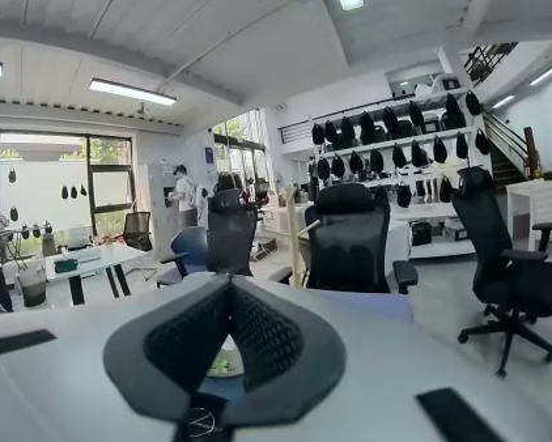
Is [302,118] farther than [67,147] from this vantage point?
Yes

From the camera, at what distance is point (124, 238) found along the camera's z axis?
2.541 meters

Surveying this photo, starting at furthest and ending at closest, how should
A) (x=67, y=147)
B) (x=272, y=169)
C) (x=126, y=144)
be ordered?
(x=272, y=169), (x=126, y=144), (x=67, y=147)

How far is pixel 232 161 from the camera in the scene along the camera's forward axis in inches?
181.46

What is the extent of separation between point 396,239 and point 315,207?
91.1cm

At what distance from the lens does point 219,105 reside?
326.2cm

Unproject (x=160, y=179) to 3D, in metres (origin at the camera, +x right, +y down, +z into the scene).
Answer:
(-2.218, -0.746, 3.319)

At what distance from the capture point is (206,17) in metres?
1.203

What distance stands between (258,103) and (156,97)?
1.814 metres

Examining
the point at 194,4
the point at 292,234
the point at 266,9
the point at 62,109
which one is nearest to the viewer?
the point at 292,234

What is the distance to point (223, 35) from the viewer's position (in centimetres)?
152.8

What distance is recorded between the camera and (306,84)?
267.6 cm

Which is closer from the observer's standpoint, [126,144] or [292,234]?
[292,234]

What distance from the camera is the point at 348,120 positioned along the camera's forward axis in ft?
6.810

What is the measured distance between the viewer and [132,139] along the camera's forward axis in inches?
125.32

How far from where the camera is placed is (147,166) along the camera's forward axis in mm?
3039

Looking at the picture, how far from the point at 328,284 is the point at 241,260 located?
1.939 ft

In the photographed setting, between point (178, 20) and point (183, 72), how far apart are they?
36.84 inches

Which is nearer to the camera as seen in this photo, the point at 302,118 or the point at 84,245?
the point at 84,245

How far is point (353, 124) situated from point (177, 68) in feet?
7.821

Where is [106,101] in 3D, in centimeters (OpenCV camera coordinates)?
(-271.3, -188.1, 207.7)

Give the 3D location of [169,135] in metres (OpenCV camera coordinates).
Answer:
(-2.410, -1.927, 3.784)

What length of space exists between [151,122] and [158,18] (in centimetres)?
272.4
